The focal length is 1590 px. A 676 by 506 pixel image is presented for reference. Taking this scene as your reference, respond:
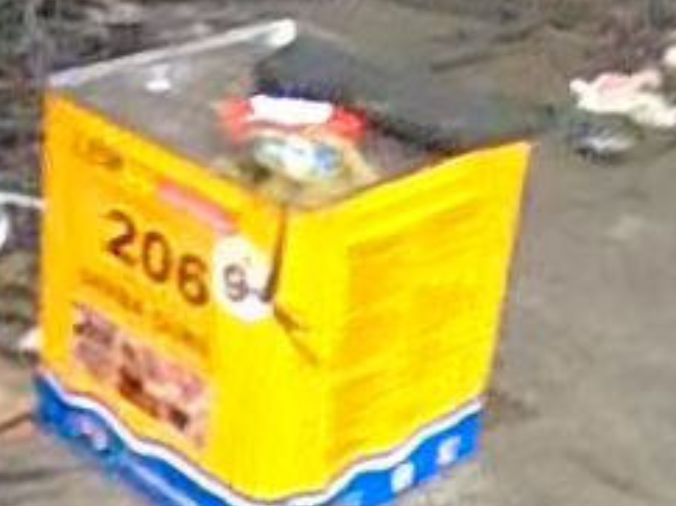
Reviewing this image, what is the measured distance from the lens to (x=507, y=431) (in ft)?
3.781

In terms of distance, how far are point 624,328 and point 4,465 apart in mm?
521

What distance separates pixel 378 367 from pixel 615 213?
1.800 ft

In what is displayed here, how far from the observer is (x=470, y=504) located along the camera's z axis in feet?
3.540

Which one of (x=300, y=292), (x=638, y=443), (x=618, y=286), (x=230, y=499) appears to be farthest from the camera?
(x=618, y=286)

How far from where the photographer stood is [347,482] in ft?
3.292

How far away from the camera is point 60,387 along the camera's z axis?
108.7cm

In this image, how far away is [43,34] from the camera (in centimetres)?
181.1

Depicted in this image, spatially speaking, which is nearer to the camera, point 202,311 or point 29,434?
point 202,311

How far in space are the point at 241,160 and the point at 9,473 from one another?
11.35 inches

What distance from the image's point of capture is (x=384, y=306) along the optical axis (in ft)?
3.173

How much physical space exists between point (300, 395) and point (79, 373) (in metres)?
0.194

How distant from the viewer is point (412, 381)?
102.4cm

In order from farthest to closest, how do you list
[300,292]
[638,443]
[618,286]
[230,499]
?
1. [618,286]
2. [638,443]
3. [230,499]
4. [300,292]

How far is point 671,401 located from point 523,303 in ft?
0.493

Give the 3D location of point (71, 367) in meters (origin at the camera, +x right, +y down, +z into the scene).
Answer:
(-0.182, 0.078, 1.077)

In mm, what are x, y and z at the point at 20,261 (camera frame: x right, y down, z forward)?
(-257, 7, 1281)

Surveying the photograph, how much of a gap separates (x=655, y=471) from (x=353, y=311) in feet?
1.036

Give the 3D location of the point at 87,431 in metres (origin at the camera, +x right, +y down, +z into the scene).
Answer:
(-0.170, 0.122, 1.075)

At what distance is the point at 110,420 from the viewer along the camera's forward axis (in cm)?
106.1

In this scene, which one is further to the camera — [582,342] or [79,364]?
[582,342]

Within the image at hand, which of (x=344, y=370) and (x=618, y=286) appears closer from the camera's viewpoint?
(x=344, y=370)

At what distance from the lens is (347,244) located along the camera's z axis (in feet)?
2.997
